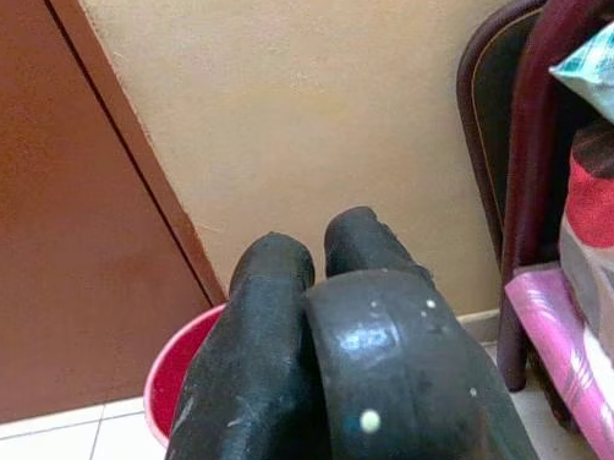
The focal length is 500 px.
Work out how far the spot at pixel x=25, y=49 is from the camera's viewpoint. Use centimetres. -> I'd say 55.2 centimetres.
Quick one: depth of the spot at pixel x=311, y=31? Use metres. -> About 0.559 metres.
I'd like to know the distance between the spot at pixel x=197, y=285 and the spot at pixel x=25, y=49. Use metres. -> Close to 0.431 metres.
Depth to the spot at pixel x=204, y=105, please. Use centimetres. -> It's about 61.4 centimetres away.
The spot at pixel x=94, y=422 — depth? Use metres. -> 1.008 metres from the camera.
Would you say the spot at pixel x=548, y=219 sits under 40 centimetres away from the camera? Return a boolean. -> false
